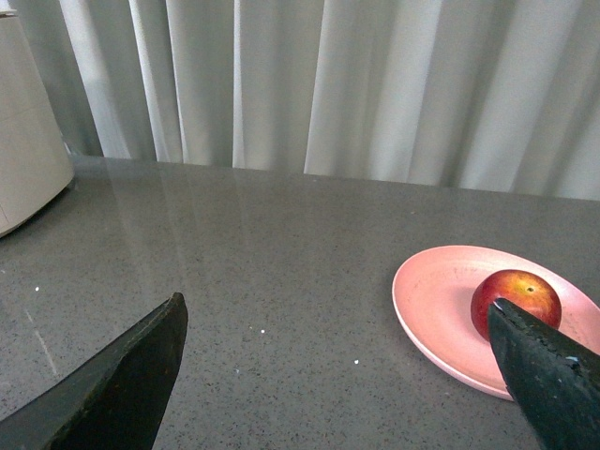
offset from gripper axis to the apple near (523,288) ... 8.3 inches right and 6.4 inches down
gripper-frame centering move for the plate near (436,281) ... 6.5 inches right and 8.9 inches down
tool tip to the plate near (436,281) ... 16.2 inches
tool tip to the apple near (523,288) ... 13.3 inches
